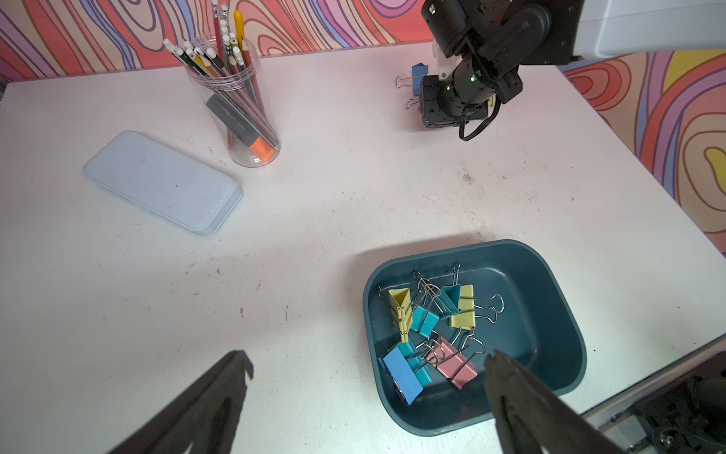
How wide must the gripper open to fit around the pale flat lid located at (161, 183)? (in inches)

3.6 in or so.

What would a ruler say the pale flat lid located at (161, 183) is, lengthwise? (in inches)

Roughly 8.1 in at its longest.

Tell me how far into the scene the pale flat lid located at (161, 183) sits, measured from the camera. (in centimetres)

Estimated at 35.4 cm.

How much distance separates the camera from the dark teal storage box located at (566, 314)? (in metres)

The dark teal storage box located at (566, 314) sits about 0.303 m away.

